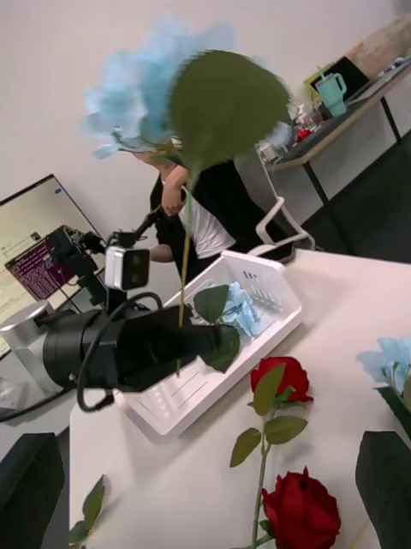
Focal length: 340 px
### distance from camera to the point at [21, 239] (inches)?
72.2

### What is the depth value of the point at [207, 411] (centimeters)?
59.0

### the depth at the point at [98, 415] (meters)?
0.797

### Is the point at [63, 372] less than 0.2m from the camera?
no

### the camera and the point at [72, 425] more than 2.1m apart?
no

